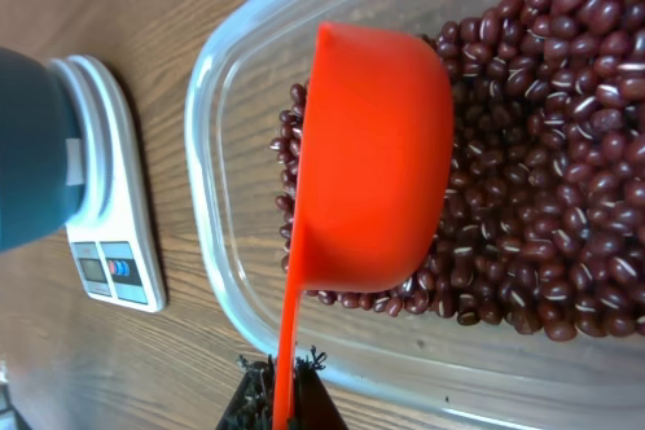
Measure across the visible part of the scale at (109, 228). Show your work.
True span ≈ 21.3 cm
Edge pixels: (76, 56), (124, 305)
Apparent span = sqrt((124 - 76)^2 + (305 - 56)^2) = 254 px
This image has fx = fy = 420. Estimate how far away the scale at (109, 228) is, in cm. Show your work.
Distance from the camera = focal length * true span / apparent span = 420 * 21.3 / 254 = 35.2 cm
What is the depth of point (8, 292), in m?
0.80
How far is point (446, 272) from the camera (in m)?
0.13
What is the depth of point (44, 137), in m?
0.29
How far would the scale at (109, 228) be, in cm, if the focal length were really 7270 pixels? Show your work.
Distance from the camera = focal length * true span / apparent span = 7270 * 21.3 / 254 = 609.6 cm
